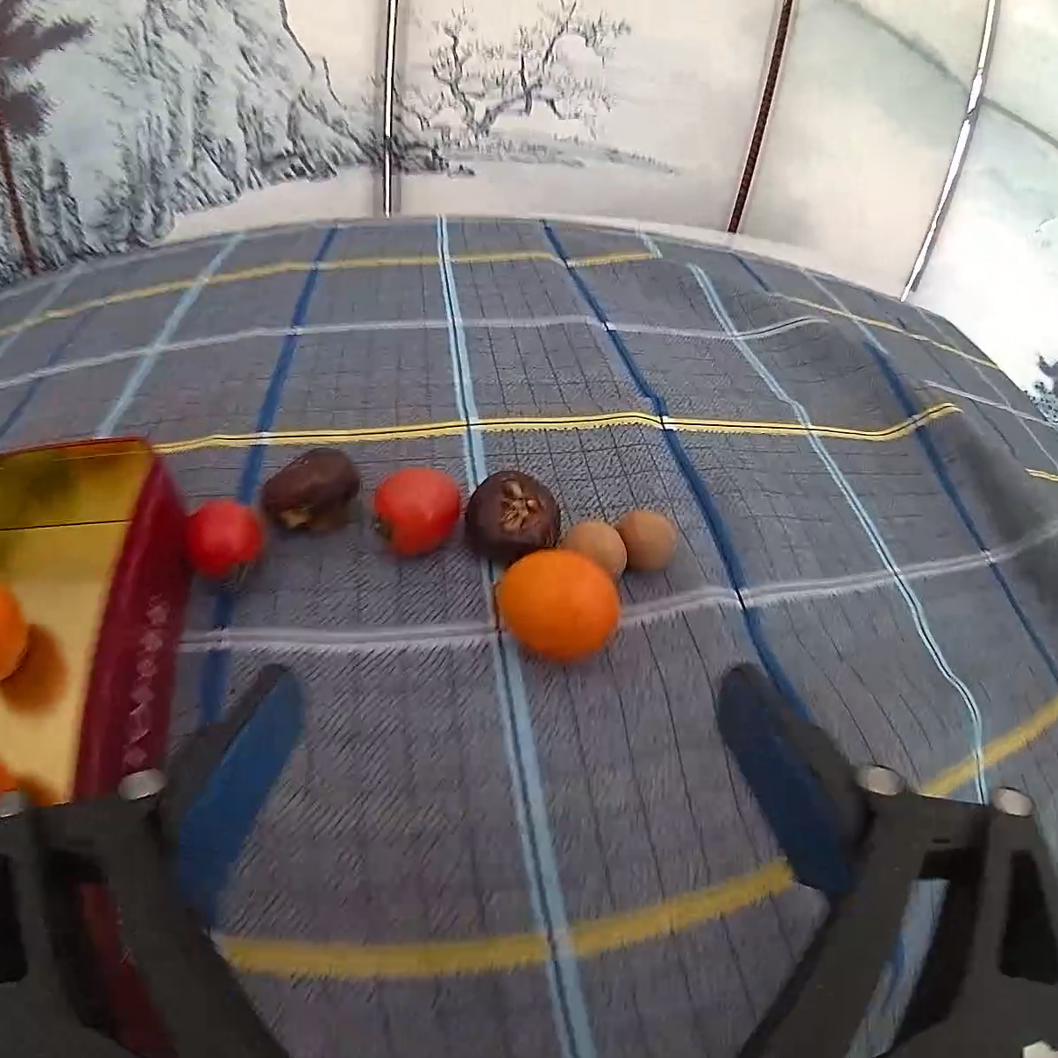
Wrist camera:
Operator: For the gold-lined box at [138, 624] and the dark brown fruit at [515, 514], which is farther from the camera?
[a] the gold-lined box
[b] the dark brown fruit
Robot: [b]
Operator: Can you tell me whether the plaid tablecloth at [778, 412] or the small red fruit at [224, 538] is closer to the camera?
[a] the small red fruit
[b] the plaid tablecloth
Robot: [a]
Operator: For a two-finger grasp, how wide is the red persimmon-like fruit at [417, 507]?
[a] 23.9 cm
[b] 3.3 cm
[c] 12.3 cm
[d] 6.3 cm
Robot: [b]
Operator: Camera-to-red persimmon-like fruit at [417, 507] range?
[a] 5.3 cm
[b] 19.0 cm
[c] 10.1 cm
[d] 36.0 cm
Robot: [b]
